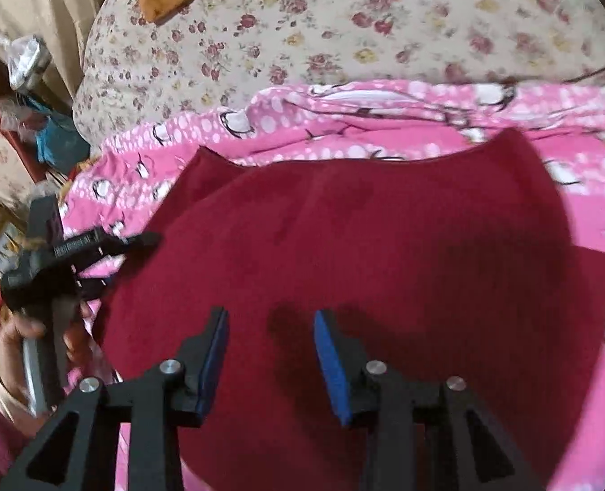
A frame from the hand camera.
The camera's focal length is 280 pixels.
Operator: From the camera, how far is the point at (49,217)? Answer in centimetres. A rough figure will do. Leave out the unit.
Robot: 18
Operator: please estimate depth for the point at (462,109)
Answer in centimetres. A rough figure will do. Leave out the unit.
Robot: 22
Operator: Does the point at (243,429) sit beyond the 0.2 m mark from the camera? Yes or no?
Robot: no
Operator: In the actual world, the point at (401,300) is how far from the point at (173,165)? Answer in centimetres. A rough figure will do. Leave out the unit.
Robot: 45
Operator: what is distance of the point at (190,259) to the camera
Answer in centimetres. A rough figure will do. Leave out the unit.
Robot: 21
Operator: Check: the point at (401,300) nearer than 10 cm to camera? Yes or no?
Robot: no
